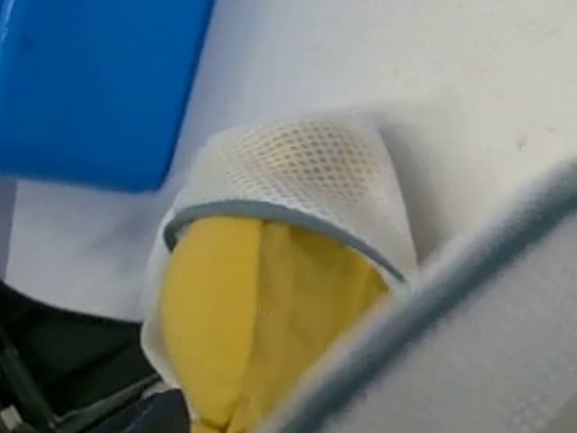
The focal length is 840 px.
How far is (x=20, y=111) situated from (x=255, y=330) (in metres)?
0.258

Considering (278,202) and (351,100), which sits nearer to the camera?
(278,202)

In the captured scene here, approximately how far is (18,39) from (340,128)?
23.1 centimetres

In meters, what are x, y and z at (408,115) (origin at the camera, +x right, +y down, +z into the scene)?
(0.053, -0.044, 0.371)

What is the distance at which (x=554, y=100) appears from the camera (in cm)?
30.2

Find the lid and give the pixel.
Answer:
(442, 349)

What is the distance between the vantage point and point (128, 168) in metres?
0.554

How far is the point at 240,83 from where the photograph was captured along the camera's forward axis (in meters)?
0.515

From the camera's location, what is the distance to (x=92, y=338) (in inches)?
16.62

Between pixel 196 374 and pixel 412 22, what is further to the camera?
pixel 412 22

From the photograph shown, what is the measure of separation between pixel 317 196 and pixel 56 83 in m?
0.252

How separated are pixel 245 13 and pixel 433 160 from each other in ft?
0.732

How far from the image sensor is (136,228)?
1.956 ft

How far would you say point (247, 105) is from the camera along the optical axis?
501mm

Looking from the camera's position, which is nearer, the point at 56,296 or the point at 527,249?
the point at 527,249

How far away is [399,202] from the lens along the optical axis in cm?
32.9

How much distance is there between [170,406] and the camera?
0.467ft

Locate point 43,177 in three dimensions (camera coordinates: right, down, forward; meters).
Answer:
(-0.144, -0.022, 0.522)

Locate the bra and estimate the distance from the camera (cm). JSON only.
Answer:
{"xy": [255, 315], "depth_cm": 30.8}
